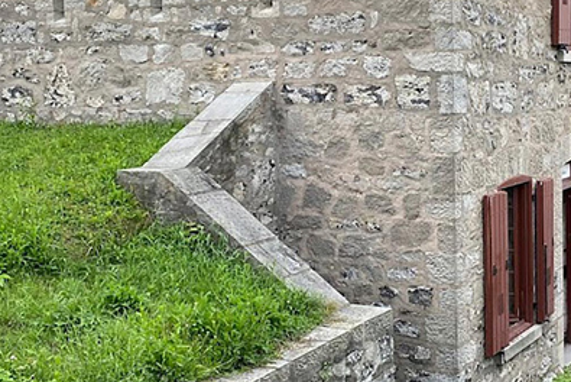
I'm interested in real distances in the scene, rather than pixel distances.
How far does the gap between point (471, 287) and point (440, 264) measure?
40 centimetres

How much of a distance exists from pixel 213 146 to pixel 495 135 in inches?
96.3

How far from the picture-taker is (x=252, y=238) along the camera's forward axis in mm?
6688

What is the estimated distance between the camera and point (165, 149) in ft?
24.3

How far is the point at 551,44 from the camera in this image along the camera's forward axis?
9.23 m

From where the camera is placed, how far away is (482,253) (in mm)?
7821

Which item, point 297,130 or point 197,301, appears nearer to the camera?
point 197,301

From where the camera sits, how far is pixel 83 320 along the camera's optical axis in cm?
537

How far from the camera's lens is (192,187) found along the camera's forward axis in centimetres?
690

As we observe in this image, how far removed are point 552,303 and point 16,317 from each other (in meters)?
5.65

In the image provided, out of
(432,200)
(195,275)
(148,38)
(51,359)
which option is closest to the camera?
(51,359)

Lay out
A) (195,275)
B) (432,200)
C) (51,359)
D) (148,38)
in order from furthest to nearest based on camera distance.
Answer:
(148,38) > (432,200) > (195,275) > (51,359)

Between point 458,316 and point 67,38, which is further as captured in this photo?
point 67,38

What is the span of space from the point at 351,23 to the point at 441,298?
239 cm

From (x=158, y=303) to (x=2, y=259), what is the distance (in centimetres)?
121

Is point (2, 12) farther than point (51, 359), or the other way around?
point (2, 12)

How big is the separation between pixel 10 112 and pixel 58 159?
2.29m

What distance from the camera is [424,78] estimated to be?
7.43m

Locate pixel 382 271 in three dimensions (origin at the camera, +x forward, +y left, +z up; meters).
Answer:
(7.78, -0.81, -0.67)

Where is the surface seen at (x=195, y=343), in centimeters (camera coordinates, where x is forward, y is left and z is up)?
(518, 49, -84)

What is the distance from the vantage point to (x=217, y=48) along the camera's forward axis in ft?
28.5

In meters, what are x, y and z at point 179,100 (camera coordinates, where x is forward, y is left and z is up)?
(9.01, 1.01, 0.87)

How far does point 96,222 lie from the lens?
6.69 metres
